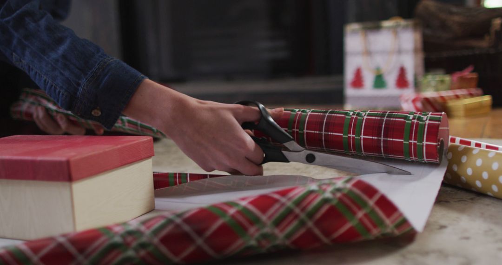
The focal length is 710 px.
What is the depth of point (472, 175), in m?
0.91
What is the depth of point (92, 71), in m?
0.88
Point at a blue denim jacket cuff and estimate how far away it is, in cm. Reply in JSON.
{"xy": [107, 91], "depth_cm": 87.9}
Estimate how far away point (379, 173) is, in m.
0.90
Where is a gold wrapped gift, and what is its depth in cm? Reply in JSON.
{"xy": [469, 106], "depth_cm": 181.8}
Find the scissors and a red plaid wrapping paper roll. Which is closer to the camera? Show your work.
Scissors: at (305, 153), depth ≈ 89.2 cm
Red plaid wrapping paper roll: at (312, 128), depth ≈ 98.2 cm
Comparison: 89.2 < 98.2
Closer: scissors
